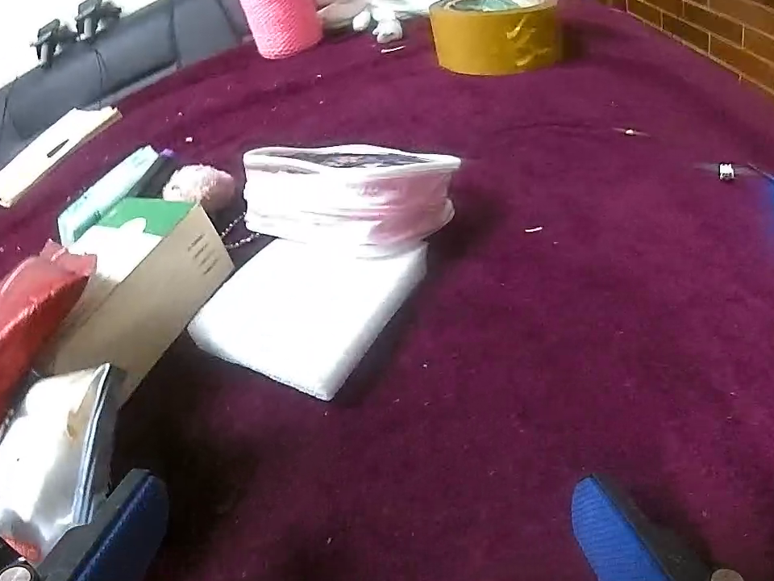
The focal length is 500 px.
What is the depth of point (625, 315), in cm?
16.8
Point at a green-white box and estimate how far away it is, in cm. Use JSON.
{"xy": [145, 259], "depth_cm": 19.6}
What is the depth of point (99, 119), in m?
0.548
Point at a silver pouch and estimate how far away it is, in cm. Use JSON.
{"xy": [56, 461], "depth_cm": 12.1}
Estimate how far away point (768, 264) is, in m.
0.164
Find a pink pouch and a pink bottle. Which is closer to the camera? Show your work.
Pink pouch: pixel (351, 198), depth ≈ 18.8 cm
Pink bottle: pixel (274, 1), depth ≈ 45.3 cm
Comparison: 18.8 < 45.3
Answer: pink pouch
